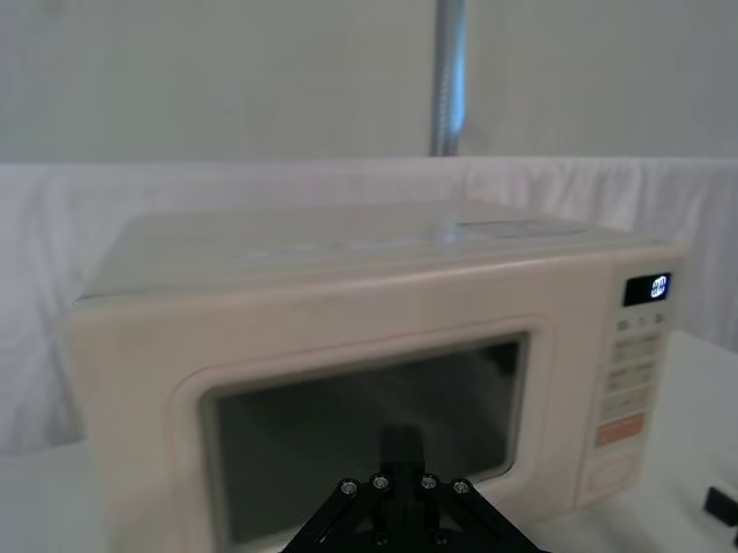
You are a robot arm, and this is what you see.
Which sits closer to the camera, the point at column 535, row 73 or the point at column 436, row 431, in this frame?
Closer: the point at column 436, row 431
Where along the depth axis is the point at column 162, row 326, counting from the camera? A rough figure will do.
About 22 centimetres.
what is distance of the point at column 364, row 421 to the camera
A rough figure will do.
That's 30 centimetres.
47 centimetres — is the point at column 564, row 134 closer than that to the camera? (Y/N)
N
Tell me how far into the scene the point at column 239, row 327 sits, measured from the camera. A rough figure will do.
It's 24 centimetres away.
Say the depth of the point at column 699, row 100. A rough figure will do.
Estimated at 114 centimetres.
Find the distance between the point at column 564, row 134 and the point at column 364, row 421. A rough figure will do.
Estimated: 95 centimetres.
